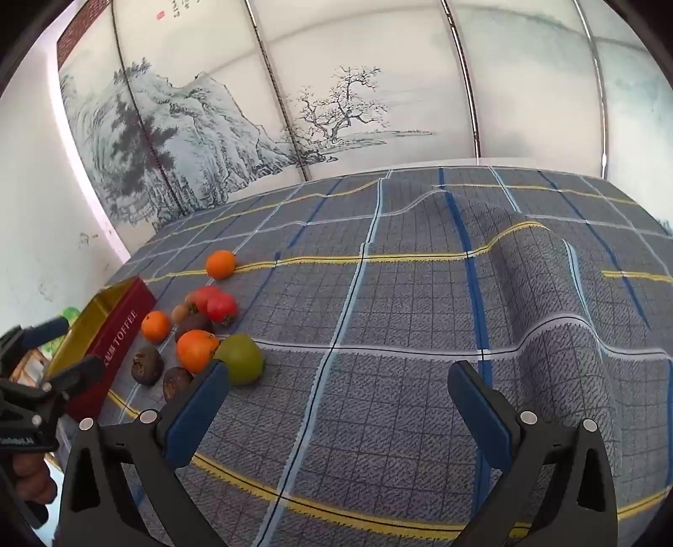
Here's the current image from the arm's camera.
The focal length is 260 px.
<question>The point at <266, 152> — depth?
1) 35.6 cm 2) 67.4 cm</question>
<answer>2)</answer>
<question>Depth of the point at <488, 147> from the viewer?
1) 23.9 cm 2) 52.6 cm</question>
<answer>2)</answer>
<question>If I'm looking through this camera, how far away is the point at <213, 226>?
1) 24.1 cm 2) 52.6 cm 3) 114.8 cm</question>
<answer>2)</answer>
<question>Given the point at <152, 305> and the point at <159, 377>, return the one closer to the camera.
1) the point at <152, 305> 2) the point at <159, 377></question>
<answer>2)</answer>
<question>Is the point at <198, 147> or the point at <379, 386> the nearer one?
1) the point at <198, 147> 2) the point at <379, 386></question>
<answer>2)</answer>
